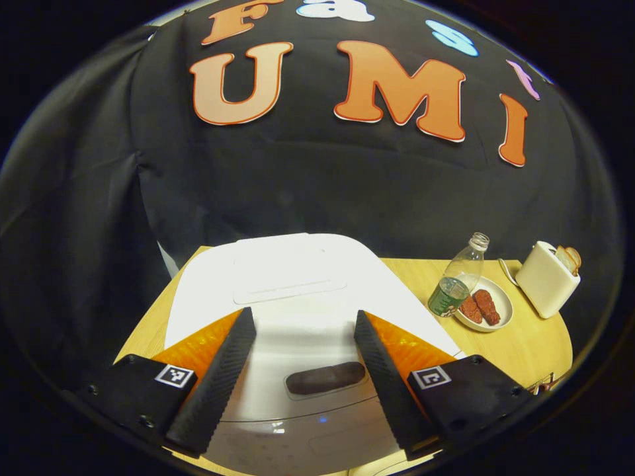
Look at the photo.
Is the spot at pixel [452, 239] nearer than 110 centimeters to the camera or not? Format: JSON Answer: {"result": true}
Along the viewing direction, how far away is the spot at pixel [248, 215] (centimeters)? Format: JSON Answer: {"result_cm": 58.0}
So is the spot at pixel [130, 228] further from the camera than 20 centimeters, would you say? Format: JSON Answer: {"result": true}
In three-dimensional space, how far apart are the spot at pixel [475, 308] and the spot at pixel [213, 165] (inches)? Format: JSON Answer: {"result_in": 30.3}
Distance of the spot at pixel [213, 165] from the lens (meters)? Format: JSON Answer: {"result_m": 0.510}
